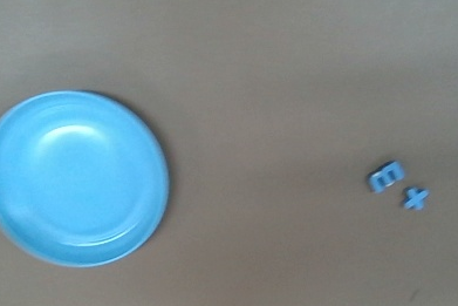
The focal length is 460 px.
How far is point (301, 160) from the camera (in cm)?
52.6
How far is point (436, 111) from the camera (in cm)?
51.6
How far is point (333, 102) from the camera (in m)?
0.506
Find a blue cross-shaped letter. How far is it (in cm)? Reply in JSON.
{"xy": [416, 195], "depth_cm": 54.0}
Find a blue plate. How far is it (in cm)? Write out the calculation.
Pixel: (74, 183)
Edge pixels: (74, 92), (74, 265)
Span in pixels = 265 - 92 = 173 px
Actual span: about 19.7 cm
Distance = focal length * actual span / span in pixels = 460 * 19.7 / 173 = 52.4 cm
